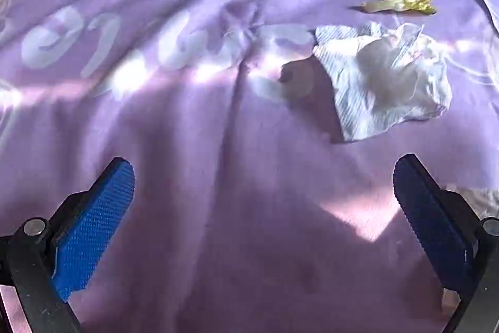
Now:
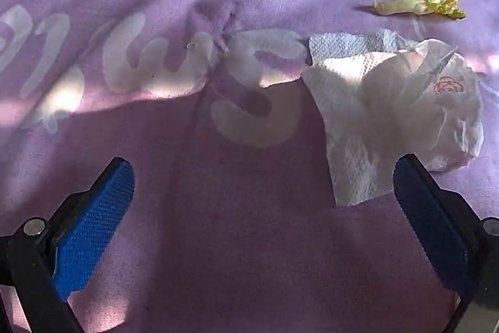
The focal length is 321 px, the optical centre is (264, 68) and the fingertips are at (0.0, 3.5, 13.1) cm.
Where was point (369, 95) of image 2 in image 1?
[363, 64]
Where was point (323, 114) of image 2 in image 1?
[331, 76]
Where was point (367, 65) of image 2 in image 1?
[360, 44]
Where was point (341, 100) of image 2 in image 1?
[343, 67]
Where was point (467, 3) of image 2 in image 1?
[438, 1]
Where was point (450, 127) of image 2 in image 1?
[423, 83]
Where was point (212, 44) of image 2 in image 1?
[243, 34]
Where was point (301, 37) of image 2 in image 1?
[310, 29]
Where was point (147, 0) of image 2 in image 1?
[186, 3]
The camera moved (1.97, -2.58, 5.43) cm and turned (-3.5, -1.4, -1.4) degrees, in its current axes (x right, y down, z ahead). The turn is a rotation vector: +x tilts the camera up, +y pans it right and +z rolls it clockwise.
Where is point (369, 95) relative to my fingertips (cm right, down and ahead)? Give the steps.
Match in image 1: (363, 64)
Lens distortion: small
Corrected for the turn = (363, 64) rotated by (3.5, 1.4, 1.4) degrees = (372, 47)
Disparity in y = 47 - 95 = -48 px
Pixels from centre = 47 - 68 = -21 px
Depth = (focal length * move down - pixels from centre * move ahead) / disparity = (321 * (-2.58) - (-21) * 5.43) / (-48) = (-828.18 - (-114.03)) / (-48) = -714.15 / (-48) = 14.9 cm
Right of the camera ≈ 5.1 cm
Down from the camera ≈ 1.3 cm
From the fingertips = (right, down, depth) - fingertips = (5.1, 1.3, 14.9) - (0.0, 3.5, 13.1) = (5.1, -2.2, 1.8) cm
Is that point where the fingertips would close? no
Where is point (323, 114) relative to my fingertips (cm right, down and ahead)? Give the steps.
Match in image 1: (331, 76)
Lens distortion: small
Corrected for the turn = (331, 76) rotated by (3.5, 1.4, 1.4) degrees = (339, 58)
Disparity in y = 58 - 114 = -56 px
Pixels from centre = 58 - 68 = -10 px
Depth = (focal length * move down - pixels from centre * move ahead) / disparity = (321 * (-2.58) - (-10) * 5.43) / (-56) = (-828.18 - (-54.3)) / (-56) = -773.88 / (-56) = 13.8 cm
Right of the camera = (x - centre x) * depth / focal length = (323 - 264) * 13.8 / 321 = 2.5 cm
Down from the camera = (y - centre y) * depth / focal length = (114 - 68) * 13.8 / 321 = 2.0 cm
From the fingertips = (right, down, depth) - fingertips = (2.5, 2.0, 13.8) - (0.0, 3.5, 13.1) = (2.5, -1.5, 0.7) cm
Is that point where the fingertips would close? maybe
